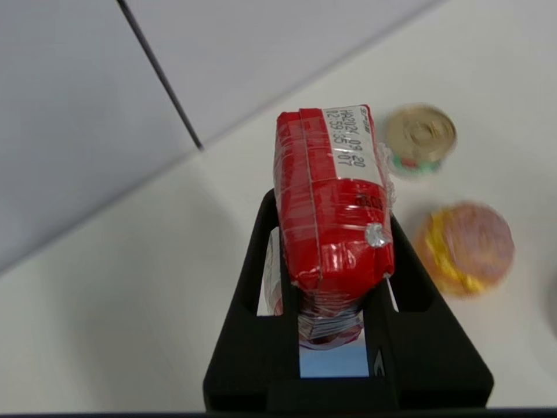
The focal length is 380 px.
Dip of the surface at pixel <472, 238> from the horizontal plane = 11°
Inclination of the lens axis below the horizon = 61°
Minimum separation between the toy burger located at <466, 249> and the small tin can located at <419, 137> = 0.06 m
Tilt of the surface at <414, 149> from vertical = 82°
